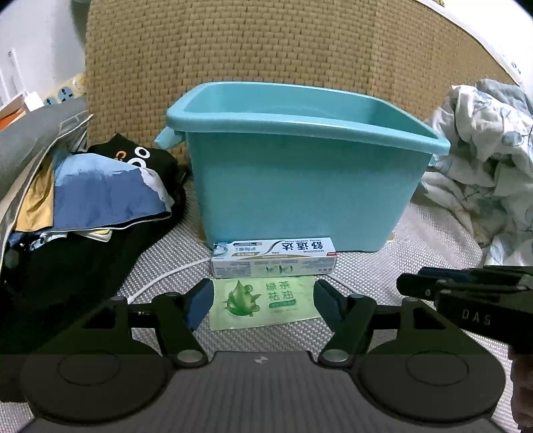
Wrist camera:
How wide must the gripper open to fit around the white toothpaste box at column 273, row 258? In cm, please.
about 3.7 cm

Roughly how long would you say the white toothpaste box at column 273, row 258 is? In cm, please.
about 12.0 cm

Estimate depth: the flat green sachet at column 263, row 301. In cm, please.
about 22.0 cm

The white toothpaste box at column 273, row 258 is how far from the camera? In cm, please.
about 23.3 cm

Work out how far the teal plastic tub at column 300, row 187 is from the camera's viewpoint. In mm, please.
about 212 mm

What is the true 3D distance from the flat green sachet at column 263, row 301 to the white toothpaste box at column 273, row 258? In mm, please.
about 42 mm

